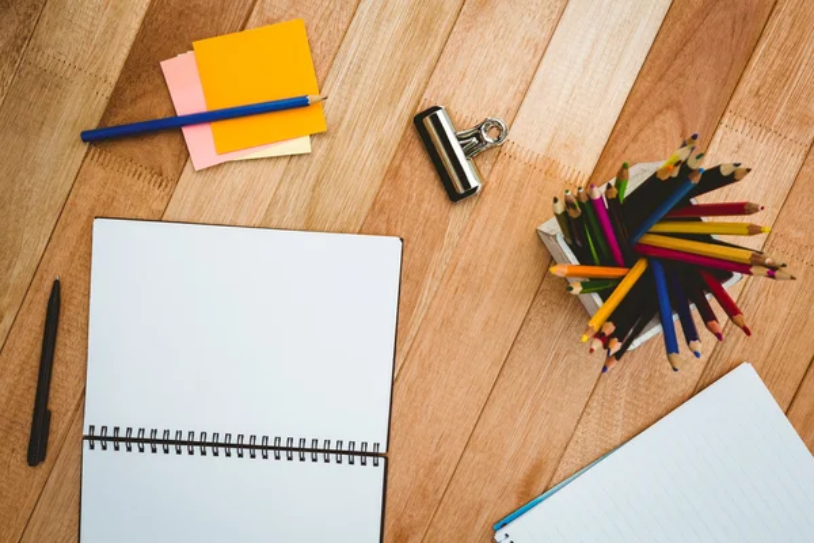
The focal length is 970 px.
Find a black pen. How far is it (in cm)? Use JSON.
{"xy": [45, 380], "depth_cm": 67.4}
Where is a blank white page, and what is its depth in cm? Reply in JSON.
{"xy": [242, 331], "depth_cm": 67.7}
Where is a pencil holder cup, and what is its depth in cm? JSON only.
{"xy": [570, 257], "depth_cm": 62.5}
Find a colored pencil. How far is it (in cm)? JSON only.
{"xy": [197, 118], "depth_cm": 66.6}
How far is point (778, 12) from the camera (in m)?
0.683
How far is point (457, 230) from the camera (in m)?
0.680
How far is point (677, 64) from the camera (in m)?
0.681
